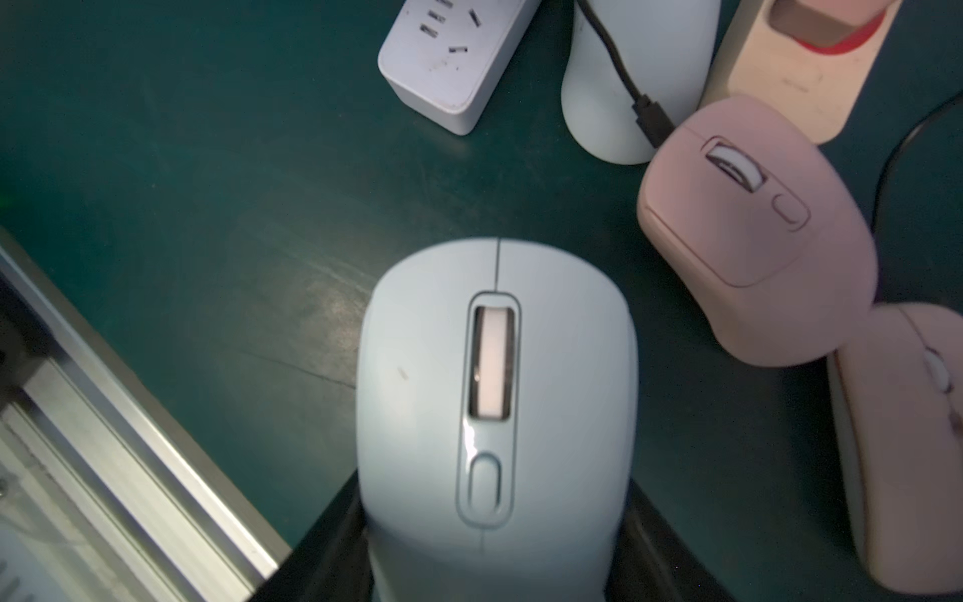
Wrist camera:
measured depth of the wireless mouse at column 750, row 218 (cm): 12
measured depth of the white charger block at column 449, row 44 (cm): 14
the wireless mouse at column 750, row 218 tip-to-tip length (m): 0.10
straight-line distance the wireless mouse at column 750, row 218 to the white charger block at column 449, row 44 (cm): 14
